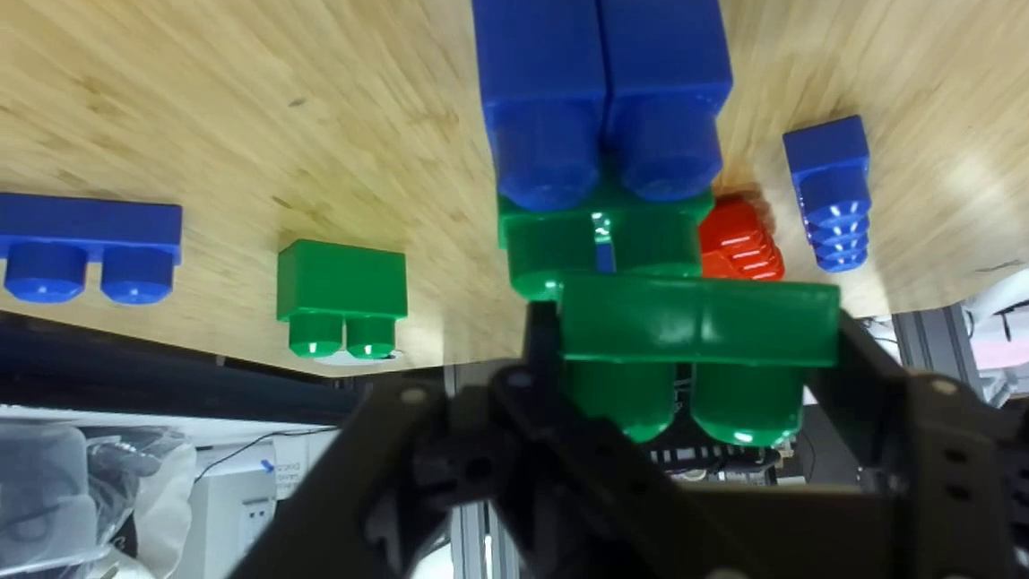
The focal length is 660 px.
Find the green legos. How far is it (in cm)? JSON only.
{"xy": [698, 324], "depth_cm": 14.0}
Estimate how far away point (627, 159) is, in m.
0.17
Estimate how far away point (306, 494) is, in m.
0.09
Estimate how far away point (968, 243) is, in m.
0.49
